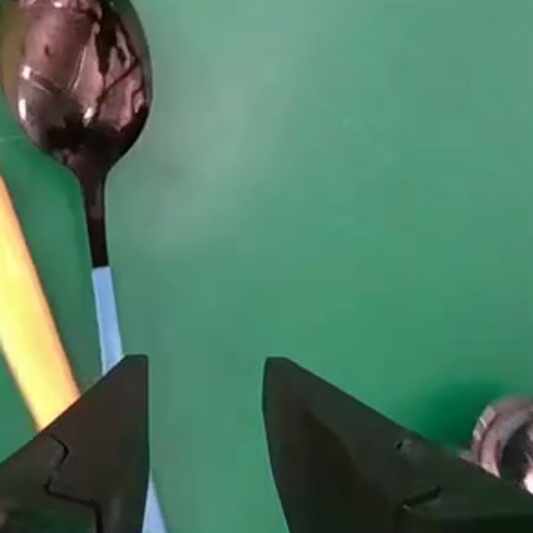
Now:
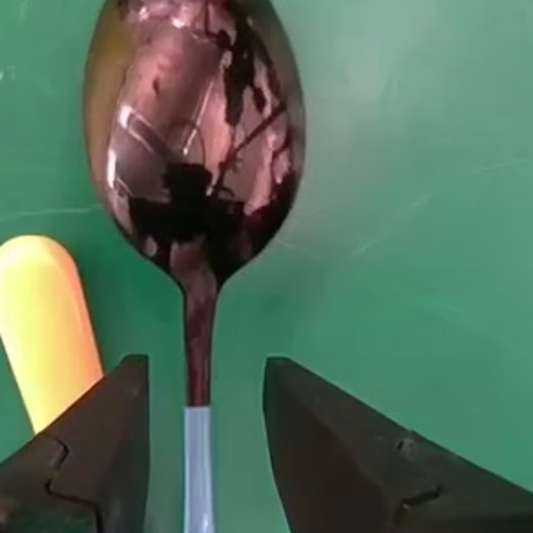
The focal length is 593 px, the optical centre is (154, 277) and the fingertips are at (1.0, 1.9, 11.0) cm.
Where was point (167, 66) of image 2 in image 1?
[53, 35]
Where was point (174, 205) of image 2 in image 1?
[69, 128]
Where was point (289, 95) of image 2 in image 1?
[141, 56]
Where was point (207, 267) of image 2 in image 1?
[94, 166]
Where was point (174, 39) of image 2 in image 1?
[56, 16]
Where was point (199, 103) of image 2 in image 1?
[79, 59]
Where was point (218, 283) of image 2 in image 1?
[103, 175]
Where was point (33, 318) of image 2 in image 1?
out of view
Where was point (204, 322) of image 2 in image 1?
[98, 203]
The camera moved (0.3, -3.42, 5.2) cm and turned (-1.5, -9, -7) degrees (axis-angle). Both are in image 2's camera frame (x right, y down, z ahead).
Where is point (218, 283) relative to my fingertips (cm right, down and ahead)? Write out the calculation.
Match in image 1: (103, 175)
Lens distortion: small
Without the rotation = (103, 175) rotated by (1.5, 9, 7) degrees = (210, 159)
Parallax in y = 159 - 283 = -124 px
Pixels from centre = 159 - 277 = -118 px
Depth = (focal length * move down - pixels from centre * move ahead) / parallax = (593 * (-3.42) - (-118) * 5.2) / (-124) = (-2028.06 - (-613.6)) / (-124) = -1414.46 / (-124) = 11.4 cm
Right of the camera = (x - centre x) * depth / focal length = (218 - 154) * 11.4 / 593 = 1.2 cm
Down from the camera = (y - centre y) * depth / focal length = (283 - 277) * 11.4 / 593 = 0.1 cm
Offset = (right, down, depth) - fingertips = (1.2, 0.1, 11.4) - (1.0, 1.9, 11.0) = (0.2, -1.8, 0.4) cm
Between the fingers? maybe
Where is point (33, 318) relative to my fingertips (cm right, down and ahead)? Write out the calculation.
Match in image 1: out of view, so can't triangulate
Estimated depth: about 12.2 cm
Right of the camera = (x - centre x) * depth / focal length = (33 - 154) * 12.2 / 593 = -2.5 cm
Down from the camera = (y - centre y) * depth / focal length = (318 - 277) * 12.2 / 593 = 0.8 cm
Offset = (right, down, depth) - fingertips = (-2.5, 0.8, 12.2) - (1.0, 1.9, 11.0) = (-3.5, -1.1, 1.2) cm
Between the fingers? no
